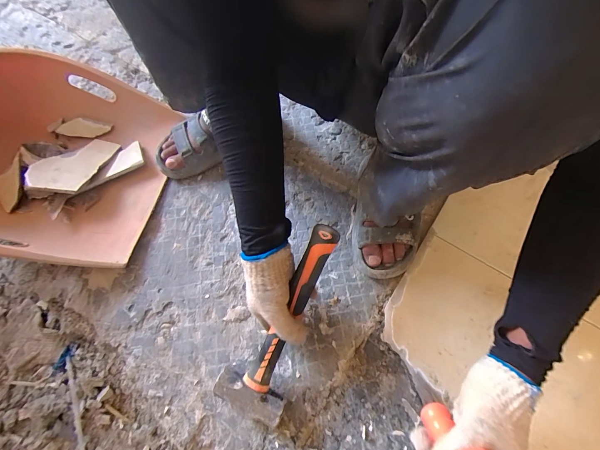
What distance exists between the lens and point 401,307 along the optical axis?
474 millimetres

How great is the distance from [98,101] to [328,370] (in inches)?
36.31

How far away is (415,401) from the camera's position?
16.68 inches

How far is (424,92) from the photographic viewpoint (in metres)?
0.181

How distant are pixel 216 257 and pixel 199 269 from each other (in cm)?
3.6

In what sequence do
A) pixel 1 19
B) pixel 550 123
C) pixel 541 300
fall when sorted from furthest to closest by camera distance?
pixel 1 19, pixel 541 300, pixel 550 123

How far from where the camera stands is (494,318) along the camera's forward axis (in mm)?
466

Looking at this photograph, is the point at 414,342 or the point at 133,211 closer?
the point at 414,342

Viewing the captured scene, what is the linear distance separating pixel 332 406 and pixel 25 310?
61.0 centimetres

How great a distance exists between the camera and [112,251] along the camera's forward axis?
0.508 metres

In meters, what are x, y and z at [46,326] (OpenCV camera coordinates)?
(-0.479, 0.192, 0.544)

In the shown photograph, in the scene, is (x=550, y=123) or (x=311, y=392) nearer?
(x=550, y=123)

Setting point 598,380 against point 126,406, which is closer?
point 598,380

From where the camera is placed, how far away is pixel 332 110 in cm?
46.0

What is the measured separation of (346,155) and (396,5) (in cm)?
45.7

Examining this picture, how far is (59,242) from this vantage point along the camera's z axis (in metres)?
0.502

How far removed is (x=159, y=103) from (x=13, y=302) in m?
0.523

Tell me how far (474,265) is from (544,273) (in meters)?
0.187

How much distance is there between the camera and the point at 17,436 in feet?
1.618

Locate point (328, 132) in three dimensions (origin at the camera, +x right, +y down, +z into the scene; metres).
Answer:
(0.066, -0.211, 0.659)

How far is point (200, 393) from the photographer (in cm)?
42.9

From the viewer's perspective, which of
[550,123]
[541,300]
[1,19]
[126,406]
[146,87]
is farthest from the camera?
[1,19]

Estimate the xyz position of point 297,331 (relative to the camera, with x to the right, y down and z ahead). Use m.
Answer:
(-0.004, 0.139, 0.375)
